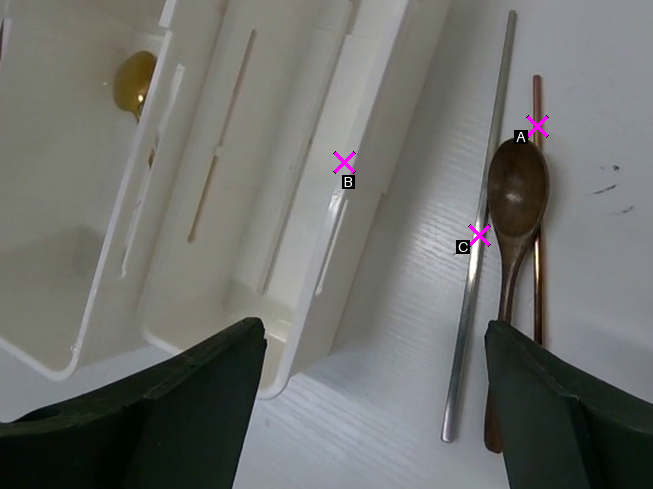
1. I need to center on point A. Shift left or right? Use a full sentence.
The lateral correction needed for point A is to the right.
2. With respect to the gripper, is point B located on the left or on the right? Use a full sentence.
Relative to my fingers, point B is on my left.
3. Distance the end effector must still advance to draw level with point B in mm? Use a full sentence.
Projected onto the approach axis, the distance from the fingertips to point B comes to 97 millimeters.
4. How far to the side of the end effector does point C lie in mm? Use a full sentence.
Measured left/right from the fingertips, point C sits 52 millimeters to the right.
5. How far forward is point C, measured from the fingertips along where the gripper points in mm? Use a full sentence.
For the fingertips to be even with point C, the arm must advance 98 millimeters.
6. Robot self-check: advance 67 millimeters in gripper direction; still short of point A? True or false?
true
